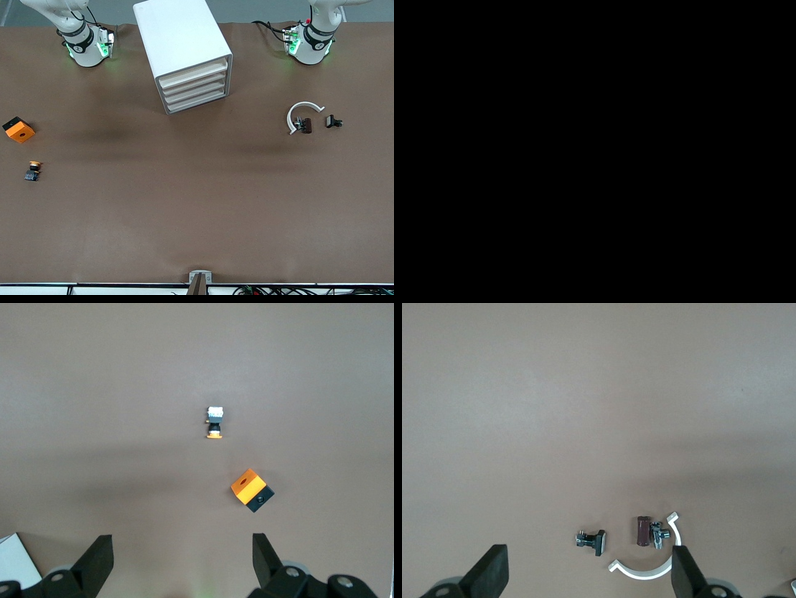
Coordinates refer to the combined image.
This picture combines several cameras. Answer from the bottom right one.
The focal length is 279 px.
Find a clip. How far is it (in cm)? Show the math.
Position in the image: (592, 539)
Edge pixels: (576, 543), (604, 543)
Size in pixels = 604 - 576 = 28 px
True size ≈ 6.4 cm
Distance from the camera = focal length · true size / size in pixels = 279 · 6.4 / 28 = 63.8 cm
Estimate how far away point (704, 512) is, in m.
0.634
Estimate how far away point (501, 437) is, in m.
0.615
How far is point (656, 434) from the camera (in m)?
0.612
